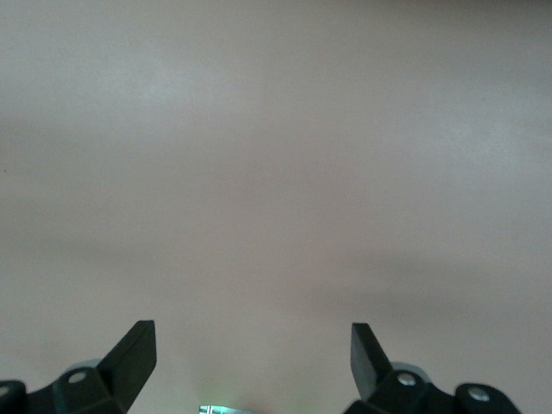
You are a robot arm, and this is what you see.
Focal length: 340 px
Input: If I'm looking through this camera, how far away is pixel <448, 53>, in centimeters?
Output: 55.9 cm, roughly.
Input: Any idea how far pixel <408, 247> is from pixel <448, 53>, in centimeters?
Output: Best guess: 34.1 cm.
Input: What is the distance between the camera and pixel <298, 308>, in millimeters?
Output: I'd say 633 mm.
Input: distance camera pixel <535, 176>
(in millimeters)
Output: About 584 mm.
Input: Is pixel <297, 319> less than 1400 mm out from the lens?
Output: yes
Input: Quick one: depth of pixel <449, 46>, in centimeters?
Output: 55.7 cm or so.
